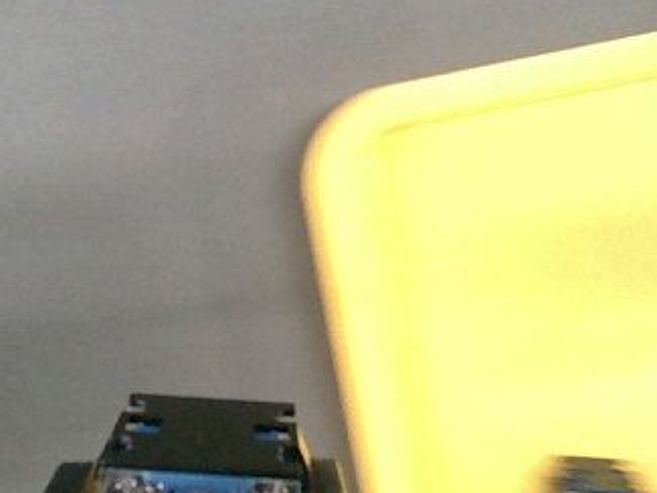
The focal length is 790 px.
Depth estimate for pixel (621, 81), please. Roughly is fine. 0.33 metres
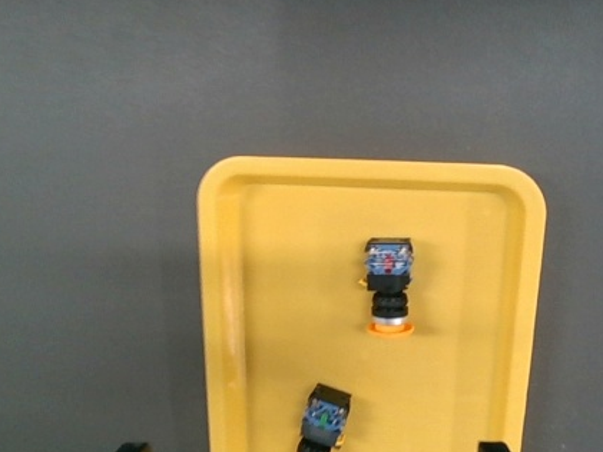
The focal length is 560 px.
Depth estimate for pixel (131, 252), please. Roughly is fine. 0.51 metres
